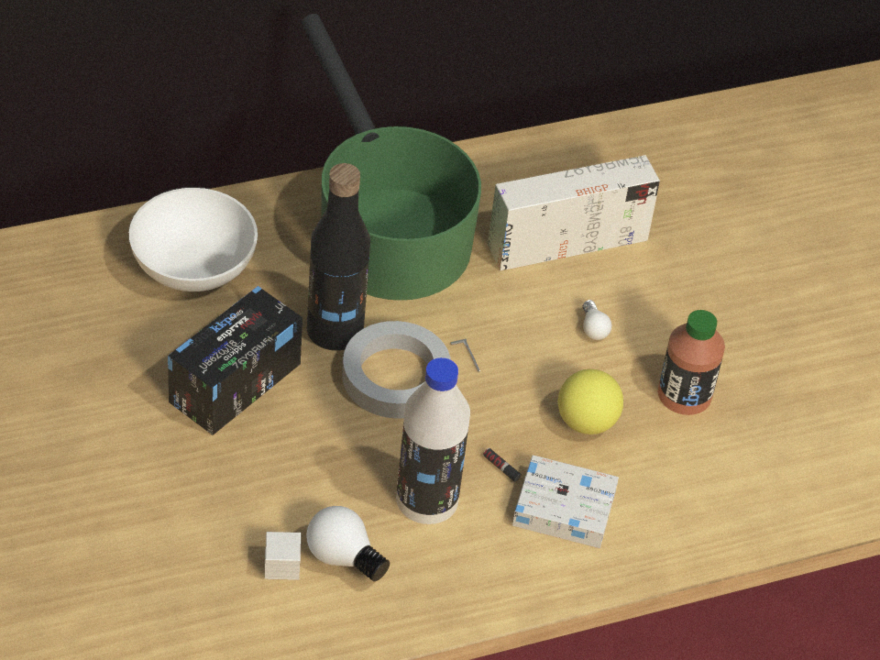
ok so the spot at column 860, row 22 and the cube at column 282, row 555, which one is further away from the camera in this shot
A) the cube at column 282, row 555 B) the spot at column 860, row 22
B

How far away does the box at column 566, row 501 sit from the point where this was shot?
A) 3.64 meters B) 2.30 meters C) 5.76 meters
B

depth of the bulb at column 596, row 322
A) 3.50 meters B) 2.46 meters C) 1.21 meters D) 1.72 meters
B

